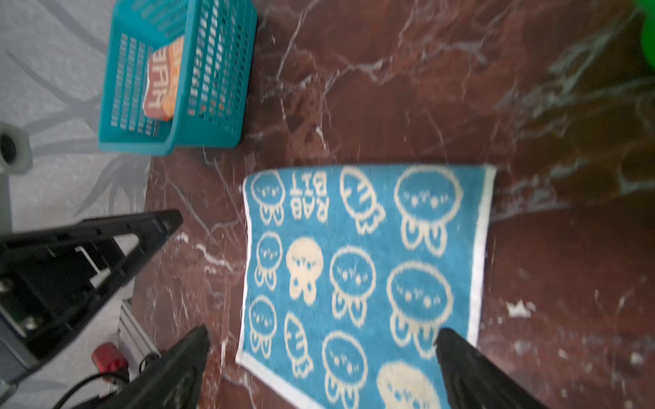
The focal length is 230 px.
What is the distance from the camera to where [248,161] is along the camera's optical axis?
0.339m

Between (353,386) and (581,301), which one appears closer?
(581,301)

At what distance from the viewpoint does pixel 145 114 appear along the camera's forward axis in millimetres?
454

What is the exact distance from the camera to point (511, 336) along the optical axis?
159 millimetres

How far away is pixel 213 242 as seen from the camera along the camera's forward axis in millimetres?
381

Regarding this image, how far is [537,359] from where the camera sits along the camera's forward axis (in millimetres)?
151

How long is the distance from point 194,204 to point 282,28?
307mm

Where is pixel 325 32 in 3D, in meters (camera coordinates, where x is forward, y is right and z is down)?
(0.270, 0.007, -0.190)

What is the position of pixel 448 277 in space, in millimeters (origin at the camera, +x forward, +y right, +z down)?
(176, 98, 51)

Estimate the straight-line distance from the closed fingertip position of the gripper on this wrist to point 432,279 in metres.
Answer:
0.126

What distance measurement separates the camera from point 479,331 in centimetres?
17.0

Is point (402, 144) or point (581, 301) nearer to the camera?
point (581, 301)

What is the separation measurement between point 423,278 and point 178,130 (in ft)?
0.910

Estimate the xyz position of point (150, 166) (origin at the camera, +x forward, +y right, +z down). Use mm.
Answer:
(559, -407, -89)

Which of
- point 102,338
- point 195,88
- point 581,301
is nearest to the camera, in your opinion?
point 581,301

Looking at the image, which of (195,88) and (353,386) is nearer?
(353,386)

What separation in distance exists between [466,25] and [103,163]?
726mm

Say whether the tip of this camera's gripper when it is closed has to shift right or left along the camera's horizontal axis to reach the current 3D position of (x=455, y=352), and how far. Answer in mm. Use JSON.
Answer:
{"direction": "right", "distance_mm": 49}

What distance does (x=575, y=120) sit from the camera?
0.147m

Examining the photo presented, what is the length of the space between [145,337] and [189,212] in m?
0.318

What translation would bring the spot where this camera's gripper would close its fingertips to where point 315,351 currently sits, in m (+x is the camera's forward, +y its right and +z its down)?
(0.151, -0.003, 0.094)

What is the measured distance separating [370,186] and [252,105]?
22.8cm

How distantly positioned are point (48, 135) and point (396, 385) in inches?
28.97

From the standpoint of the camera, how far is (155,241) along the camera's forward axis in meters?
0.147

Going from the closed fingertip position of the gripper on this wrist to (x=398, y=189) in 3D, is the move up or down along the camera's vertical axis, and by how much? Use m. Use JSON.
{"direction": "up", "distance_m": 0.063}

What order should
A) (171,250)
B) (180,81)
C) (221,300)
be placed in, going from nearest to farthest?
(180,81) < (221,300) < (171,250)

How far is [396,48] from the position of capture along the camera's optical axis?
21.8cm
